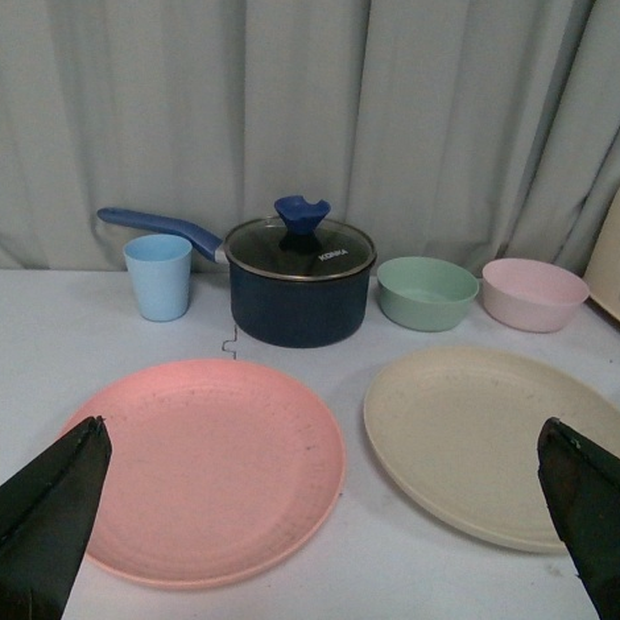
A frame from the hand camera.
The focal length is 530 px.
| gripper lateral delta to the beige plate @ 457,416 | Right 0.17 m |
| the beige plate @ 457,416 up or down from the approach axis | Down |
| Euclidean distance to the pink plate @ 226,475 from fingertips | 0.34 m |
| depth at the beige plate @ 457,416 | 0.48 m |
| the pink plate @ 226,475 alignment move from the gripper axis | Left 0.04 m, then down 0.25 m |
